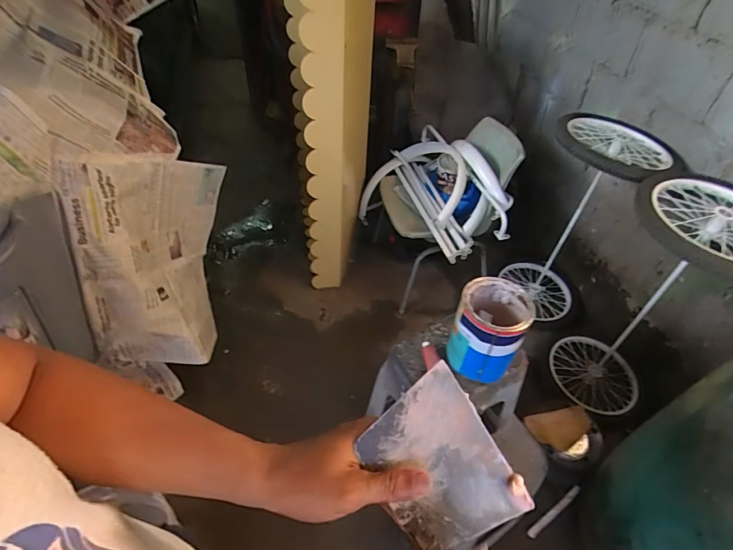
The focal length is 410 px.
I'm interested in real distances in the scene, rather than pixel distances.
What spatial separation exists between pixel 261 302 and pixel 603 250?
156.8cm

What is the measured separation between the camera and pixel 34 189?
0.942 metres

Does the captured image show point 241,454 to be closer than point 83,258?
Yes

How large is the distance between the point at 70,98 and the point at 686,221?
5.012 ft

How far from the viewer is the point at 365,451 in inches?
13.20

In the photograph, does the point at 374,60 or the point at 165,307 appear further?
the point at 374,60

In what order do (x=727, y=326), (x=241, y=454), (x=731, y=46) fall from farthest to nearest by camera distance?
(x=727, y=326)
(x=731, y=46)
(x=241, y=454)

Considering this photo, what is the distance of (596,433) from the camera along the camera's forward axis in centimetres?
134.9

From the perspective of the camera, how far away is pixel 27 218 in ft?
3.077

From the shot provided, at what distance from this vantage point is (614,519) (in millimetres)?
1061

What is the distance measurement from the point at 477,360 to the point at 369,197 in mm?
1240

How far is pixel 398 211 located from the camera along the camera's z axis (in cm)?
176.6

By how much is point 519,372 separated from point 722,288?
83.9cm

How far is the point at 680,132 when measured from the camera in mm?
1248

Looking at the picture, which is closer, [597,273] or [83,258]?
[83,258]

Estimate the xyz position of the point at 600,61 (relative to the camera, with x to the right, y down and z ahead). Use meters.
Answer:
(0.959, -0.873, 1.578)

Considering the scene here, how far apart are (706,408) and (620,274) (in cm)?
96.8

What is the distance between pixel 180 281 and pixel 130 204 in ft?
0.974

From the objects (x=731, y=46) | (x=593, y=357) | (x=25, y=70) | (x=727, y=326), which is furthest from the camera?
(x=593, y=357)

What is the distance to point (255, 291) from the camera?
196.1 cm

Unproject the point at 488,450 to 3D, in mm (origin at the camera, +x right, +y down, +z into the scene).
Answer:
(103, 147, 333)

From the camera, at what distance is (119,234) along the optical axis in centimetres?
107.2

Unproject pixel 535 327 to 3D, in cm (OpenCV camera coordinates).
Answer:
(78.6, 24.2, 181.3)
